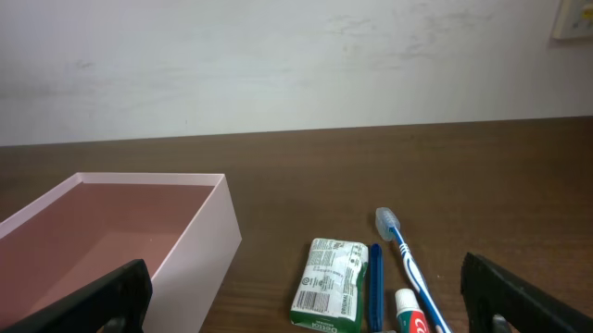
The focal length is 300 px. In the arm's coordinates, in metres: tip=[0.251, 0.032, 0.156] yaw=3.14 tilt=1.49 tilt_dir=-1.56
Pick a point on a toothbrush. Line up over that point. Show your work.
Toothbrush: pixel (407, 254)
Going straight down, the gripper lands: below the image
Error right in the image ≈ 0.094 m
Error up in the image ≈ 0.146 m
Image right, in the arm's axes = (cos(yaw), sin(yaw)) = (cos(3.14), sin(3.14)) = (-1.000, 0.002)
Image up, in the arm's axes = (-sin(yaw), cos(yaw)) = (-0.002, -1.000)
Move = error right × image right + error up × image up = 0.094 × (-1.000, 0.002) + 0.146 × (-0.002, -1.000) = (-0.094, -0.146) m
Target = tip + move = (0.251, 0.032) + (-0.094, -0.146) = (0.157, -0.114) m
Length of the move = √((-0.094)² + (-0.146)²) = 0.174 m
Lined up already (within 0.02 m)? 0.174 ≥ 0.02, so no
